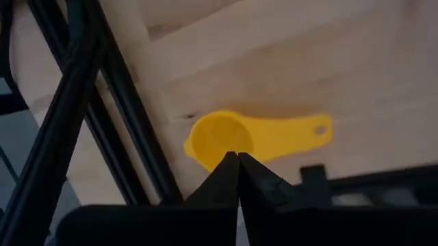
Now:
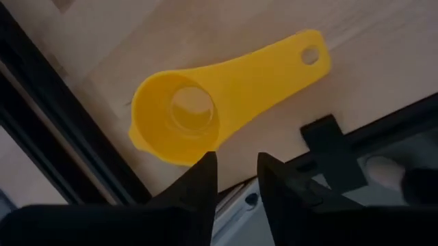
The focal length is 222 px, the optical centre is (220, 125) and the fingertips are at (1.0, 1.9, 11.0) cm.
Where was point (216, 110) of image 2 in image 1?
[251, 146]
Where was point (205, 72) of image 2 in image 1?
[253, 122]
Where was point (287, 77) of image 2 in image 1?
[302, 139]
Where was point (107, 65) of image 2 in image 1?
[175, 86]
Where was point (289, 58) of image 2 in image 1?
[307, 129]
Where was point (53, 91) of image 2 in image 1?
[126, 92]
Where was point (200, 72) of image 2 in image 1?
[249, 121]
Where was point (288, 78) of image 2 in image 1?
[303, 140]
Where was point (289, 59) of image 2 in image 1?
[307, 130]
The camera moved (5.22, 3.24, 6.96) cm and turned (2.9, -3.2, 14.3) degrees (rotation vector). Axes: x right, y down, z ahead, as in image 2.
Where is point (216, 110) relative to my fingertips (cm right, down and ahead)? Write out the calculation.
Same point in image 1: (251, 146)
Lens distortion: small
With the camera's turn undone = (251, 146) rotated by (-2.9, 3.2, -14.3) degrees = (270, 148)
Disparity in x = 270 - 216 = 54 px
Pixels from centre = 270 - 220 = 50 px
Depth = (focal length * move right - pixels from centre * move ahead) / disparity = (222 * 5.22 - 50 * 6.96) / 54 = (1158.84 - 348) / 54 = 810.84 / 54 = 15.0 cm
Right of the camera = (x - centre x) * depth / focal length = (216 - 220) * 15.0 / 222 = -0.3 cm
Down from the camera = (y - centre y) * depth / focal length = (110 - 125) * 15.0 / 222 = -1.0 cm
Offset = (right, down, depth) - fingertips = (-0.3, -1.0, 15.0) - (1.0, 1.9, 11.0) = (-1.3, -2.9, 4.0) cm
Would the fingertips close on that exact spot? no
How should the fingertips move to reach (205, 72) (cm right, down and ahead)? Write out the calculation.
Same point in image 1: (253, 122)
Lens distortion: small
With the camera's turn undone = (253, 122) rotated by (-2.9, 3.2, -14.3) degrees = (265, 123)
Disparity in x = 265 - 205 = 60 px
Pixels from centre = 265 - 220 = 45 px
Depth = (focal length * move right - pixels from centre * move ahead) / disparity = (222 * 5.22 - 45 * 6.96) / 60 = (1158.84 - 313.2) / 60 = 845.64 / 60 = 14.1 cm
Right of the camera = (x - centre x) * depth / focal length = (205 - 220) * 14.1 / 222 = -1.0 cm
Down from the camera = (y - centre y) * depth / focal length = (72 - 125) * 14.1 / 222 = -3.4 cm
Offset = (right, down, depth) - fingertips = (-1.0, -3.4, 14.1) - (1.0, 1.9, 11.0) = (-2.0, -5.3, 3.1) cm
Would the fingertips close on that exact spot? no
